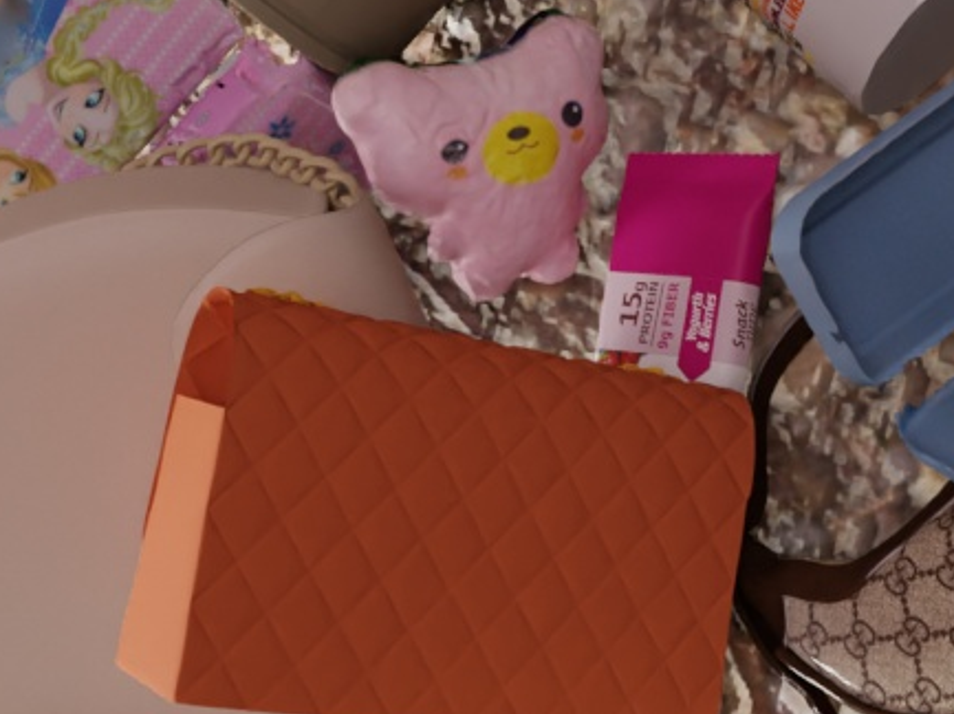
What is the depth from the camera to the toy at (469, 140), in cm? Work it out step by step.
Opposite edges: (537, 15), (537, 283)
Real size across the view ~ 9.1 cm
Apparent size = 283 - 15 = 268 px
Focal length ~ 2020 px
Depth = focal length * real size / apparent size = 2020 * 9.1 / 268 = 68.6 cm
